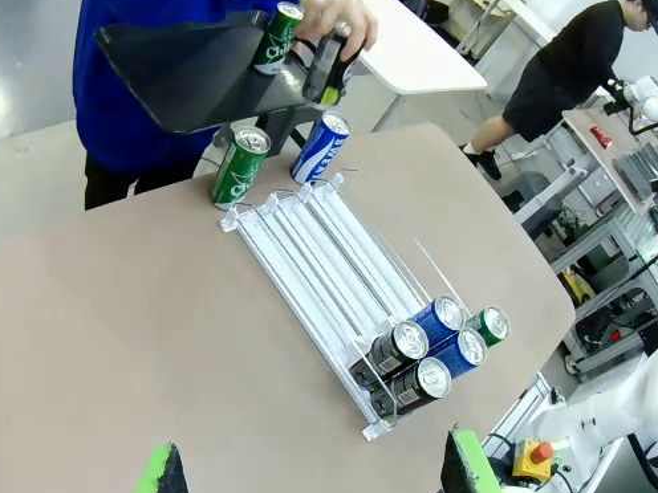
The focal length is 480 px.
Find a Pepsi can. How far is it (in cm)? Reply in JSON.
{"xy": [442, 318], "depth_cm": 58.8}
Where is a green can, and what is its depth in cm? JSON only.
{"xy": [492, 325], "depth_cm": 62.0}
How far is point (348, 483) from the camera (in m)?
0.60
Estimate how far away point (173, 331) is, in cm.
59.4
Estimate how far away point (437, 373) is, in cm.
56.8
